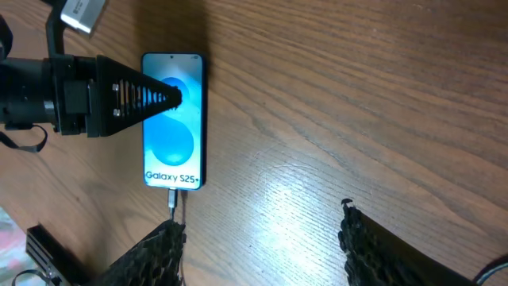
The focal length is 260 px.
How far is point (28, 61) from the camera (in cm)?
21.4
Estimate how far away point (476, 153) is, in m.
0.185
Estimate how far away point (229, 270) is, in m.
0.308
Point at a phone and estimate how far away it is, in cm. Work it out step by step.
Pixel: (173, 129)
Endpoints: (173, 53), (175, 188)
Span in pixels = √((175 - 173)² + (188 - 53)²) = 135 px
True span ≈ 15.6 cm
Depth = focal length · true span / span in pixels = 260 · 15.6 / 135 = 30.0 cm
